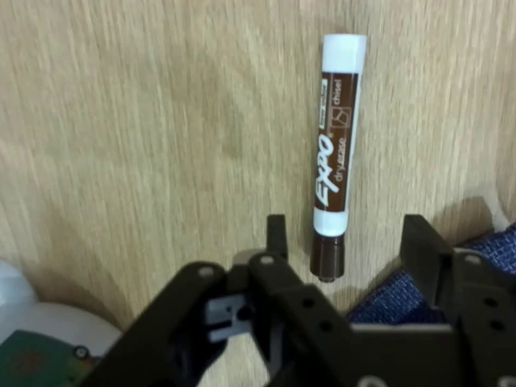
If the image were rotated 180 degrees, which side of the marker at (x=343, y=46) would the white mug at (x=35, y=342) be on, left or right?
right

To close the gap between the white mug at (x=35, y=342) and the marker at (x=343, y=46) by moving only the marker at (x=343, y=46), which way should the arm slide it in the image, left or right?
left

